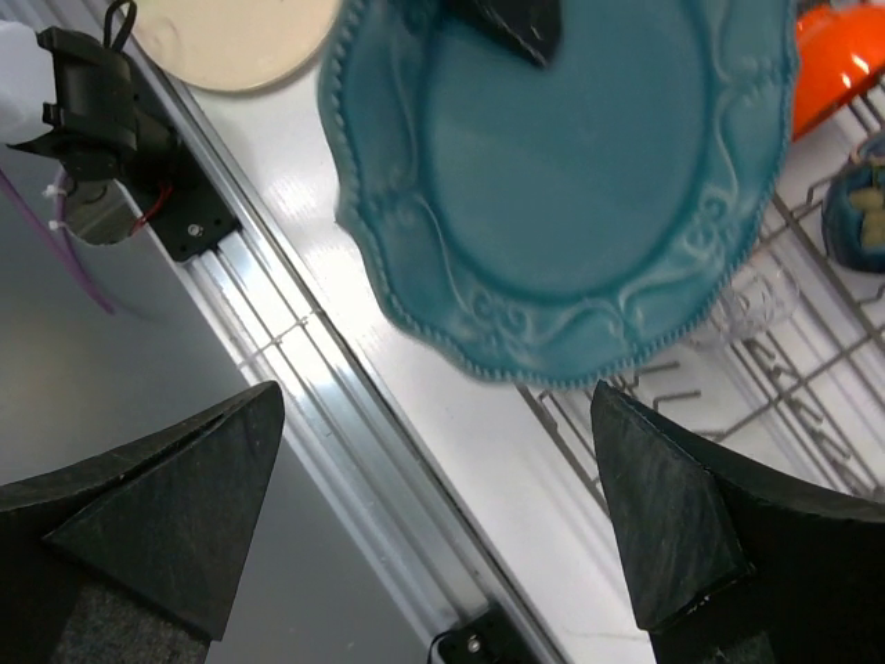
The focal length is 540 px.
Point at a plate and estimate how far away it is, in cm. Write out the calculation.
Location: (551, 220)
Edge pixels: (558, 51), (558, 386)
Size in pixels = 386 - 51 = 335 px
Real size ≈ 12.2 cm
Depth = focal length × real size / size in pixels = 540 × 12.2 / 335 = 19.7 cm
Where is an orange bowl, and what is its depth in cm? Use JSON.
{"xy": [840, 40], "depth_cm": 33.0}
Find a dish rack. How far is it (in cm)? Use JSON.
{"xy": [791, 397], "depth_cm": 44.6}
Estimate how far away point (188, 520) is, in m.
0.099
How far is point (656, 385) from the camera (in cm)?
46.5
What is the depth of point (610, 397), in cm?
13.4
